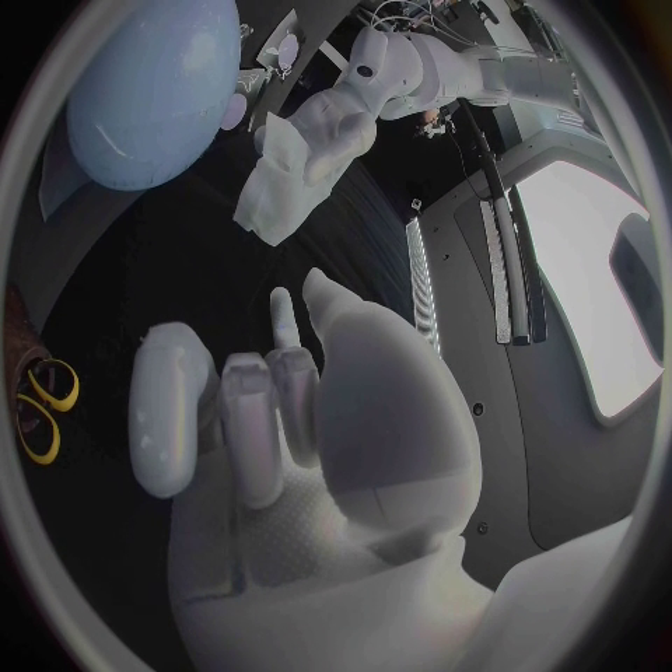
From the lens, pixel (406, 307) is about 1762 millimeters away.
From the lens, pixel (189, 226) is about 552 millimeters away.
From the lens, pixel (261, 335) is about 676 millimeters away.
